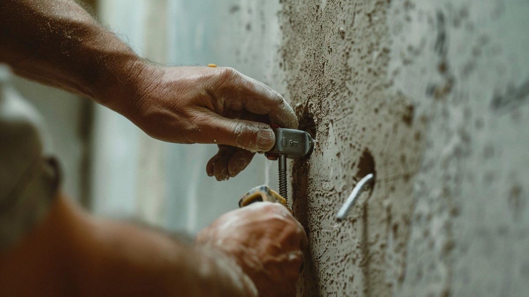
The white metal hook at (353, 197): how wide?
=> Around 0.7cm
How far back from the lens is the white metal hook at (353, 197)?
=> Around 48.9cm
